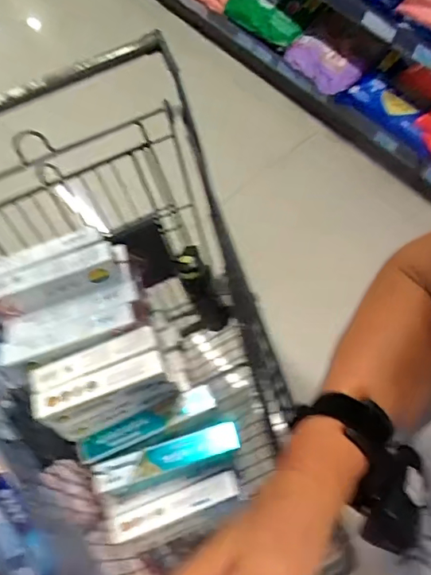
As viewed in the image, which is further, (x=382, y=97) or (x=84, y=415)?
(x=382, y=97)

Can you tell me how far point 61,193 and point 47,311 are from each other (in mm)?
203

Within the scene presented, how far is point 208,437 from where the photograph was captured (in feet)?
2.802

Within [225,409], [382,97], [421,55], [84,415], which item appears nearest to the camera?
[84,415]

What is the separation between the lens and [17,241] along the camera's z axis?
2.993ft

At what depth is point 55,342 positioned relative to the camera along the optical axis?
2.835 feet

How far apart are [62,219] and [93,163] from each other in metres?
0.126

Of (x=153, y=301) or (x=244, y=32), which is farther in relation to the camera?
(x=244, y=32)

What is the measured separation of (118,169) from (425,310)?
649 mm

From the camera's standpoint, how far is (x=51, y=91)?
0.845m

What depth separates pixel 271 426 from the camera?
1.033m

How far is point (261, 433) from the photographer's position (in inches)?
40.11

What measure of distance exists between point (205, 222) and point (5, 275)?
39.8 cm

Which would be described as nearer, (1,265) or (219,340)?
(1,265)

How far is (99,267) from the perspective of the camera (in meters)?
0.864

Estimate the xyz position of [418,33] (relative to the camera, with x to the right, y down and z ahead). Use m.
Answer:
(0.588, -0.736, 1.447)

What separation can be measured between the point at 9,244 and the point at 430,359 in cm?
75.4

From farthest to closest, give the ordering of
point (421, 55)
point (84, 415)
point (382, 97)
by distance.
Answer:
point (382, 97)
point (421, 55)
point (84, 415)

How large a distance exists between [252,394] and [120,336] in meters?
0.348

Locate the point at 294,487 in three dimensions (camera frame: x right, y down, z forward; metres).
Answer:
(0.045, 0.114, 0.289)

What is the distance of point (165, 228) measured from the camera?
1004 millimetres

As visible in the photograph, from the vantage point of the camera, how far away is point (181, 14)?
8.442ft

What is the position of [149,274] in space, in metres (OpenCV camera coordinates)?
(-0.134, -0.026, 1.042)
